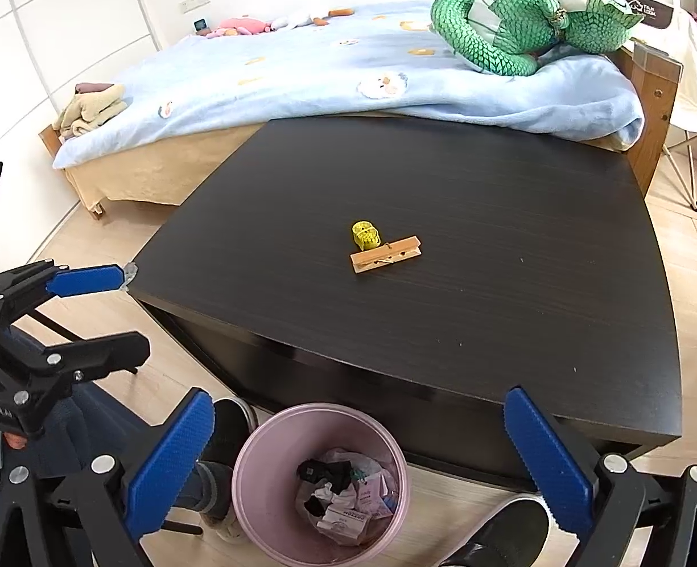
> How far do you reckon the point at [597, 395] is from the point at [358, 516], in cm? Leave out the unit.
40.8
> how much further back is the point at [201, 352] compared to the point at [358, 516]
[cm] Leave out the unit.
7.0
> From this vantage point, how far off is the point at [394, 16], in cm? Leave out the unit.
107.3
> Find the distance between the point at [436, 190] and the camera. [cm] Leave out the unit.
35.8
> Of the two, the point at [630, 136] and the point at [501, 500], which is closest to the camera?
point at [630, 136]
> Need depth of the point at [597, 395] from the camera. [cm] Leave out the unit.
18.9
